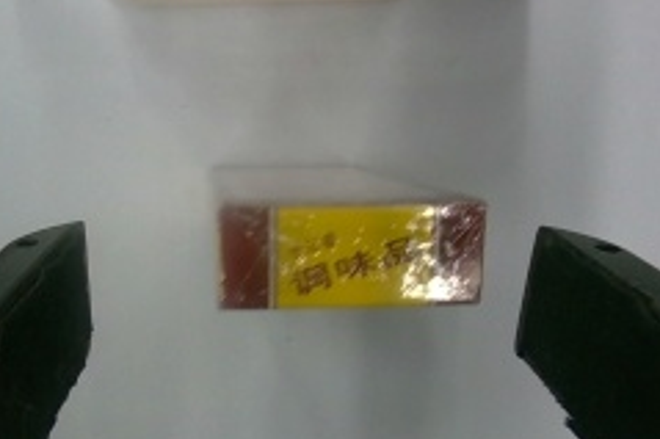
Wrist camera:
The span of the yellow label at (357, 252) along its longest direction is 3.5 centimetres.
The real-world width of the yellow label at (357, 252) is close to 2.1 centimetres.
